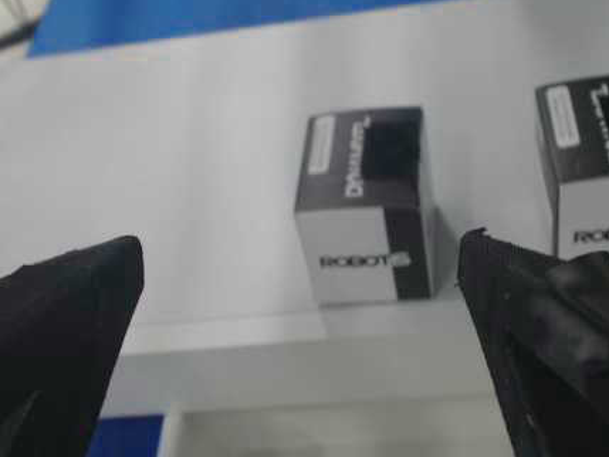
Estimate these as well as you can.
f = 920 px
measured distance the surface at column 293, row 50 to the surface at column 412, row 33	6.6 cm
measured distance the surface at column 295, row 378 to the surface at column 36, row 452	26.9 cm
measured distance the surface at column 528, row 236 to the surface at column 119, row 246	27.3 cm
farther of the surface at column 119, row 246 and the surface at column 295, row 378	The surface at column 295, row 378
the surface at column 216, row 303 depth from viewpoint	39.0 cm
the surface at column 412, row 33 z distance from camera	50.3 cm
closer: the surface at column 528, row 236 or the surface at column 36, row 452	The surface at column 36, row 452
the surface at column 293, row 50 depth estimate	51.2 cm
